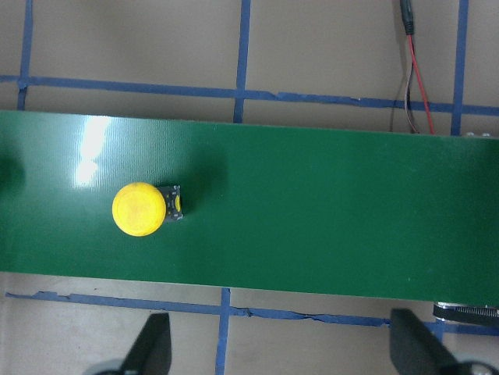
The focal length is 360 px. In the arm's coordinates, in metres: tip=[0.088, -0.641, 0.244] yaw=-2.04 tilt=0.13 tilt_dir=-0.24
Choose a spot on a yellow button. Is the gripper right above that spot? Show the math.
Yellow button: pixel (139, 206)
Spot straight below the gripper: (271, 258)
Offset right in the picture: about -0.104 m
Offset up in the picture: about 0.049 m
Picture right, in the arm's axes = (cos(yaw), sin(yaw)) = (cos(-2.04), sin(-2.04)) = (-0.452, -0.892)
Picture up, in the arm's axes = (-sin(yaw), cos(yaw)) = (0.892, -0.452)
Move = offset right * picture right + offset up * picture up = -0.104 * (-0.452, -0.892) + 0.049 * (0.892, -0.452) = (0.091, 0.071) m
New position = tip + move = (0.088, -0.641) + (0.091, 0.071) = (0.179, -0.570) m
Distance to move = sqrt(0.091^2 + 0.071^2) = 0.115 m
Lined up (within 0.02 m)? 0.115 >= 0.02, so no
